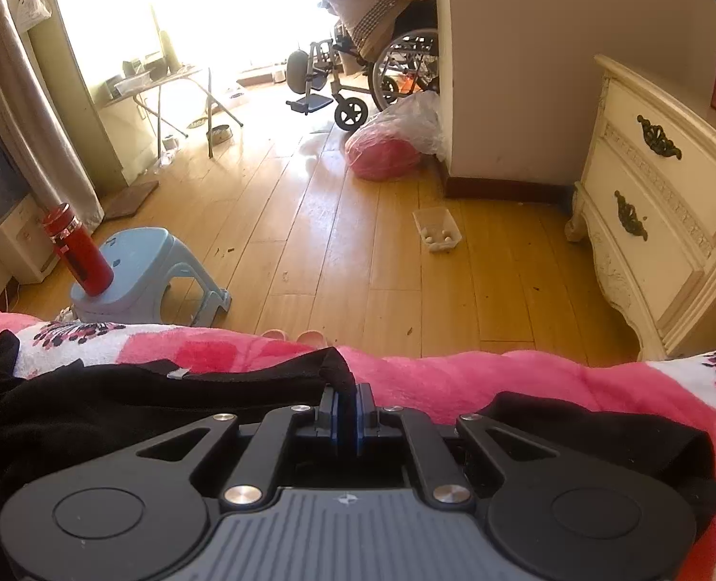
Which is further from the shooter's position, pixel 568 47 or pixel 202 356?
pixel 568 47

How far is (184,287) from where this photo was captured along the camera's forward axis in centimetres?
84.2

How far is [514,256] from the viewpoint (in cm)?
87.9

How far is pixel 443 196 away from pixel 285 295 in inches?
22.63

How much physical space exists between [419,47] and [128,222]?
130.7 centimetres

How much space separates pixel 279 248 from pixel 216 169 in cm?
70.8

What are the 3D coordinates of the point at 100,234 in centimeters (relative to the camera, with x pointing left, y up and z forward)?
(109.0, 25.5, 122.7)

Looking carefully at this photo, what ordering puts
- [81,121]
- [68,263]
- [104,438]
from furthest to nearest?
[81,121] → [68,263] → [104,438]

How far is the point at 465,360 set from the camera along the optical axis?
0.655 feet

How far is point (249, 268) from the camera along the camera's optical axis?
3.144ft

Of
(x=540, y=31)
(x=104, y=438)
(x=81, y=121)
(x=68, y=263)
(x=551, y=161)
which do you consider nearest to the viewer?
(x=104, y=438)

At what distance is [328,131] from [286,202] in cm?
57.6

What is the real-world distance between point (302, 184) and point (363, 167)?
0.226m

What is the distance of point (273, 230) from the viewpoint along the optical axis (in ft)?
3.481

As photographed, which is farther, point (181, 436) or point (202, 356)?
point (202, 356)

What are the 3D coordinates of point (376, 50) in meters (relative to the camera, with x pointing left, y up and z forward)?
(-0.068, 0.833, 1.038)

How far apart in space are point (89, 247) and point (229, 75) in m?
2.285

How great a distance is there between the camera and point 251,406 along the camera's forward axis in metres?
0.138

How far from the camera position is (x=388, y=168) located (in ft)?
3.717

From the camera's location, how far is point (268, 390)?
0.138 meters

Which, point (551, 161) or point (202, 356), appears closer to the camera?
point (202, 356)

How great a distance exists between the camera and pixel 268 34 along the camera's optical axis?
6.686 feet

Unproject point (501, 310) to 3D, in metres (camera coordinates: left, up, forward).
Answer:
(-0.326, -0.043, 0.771)
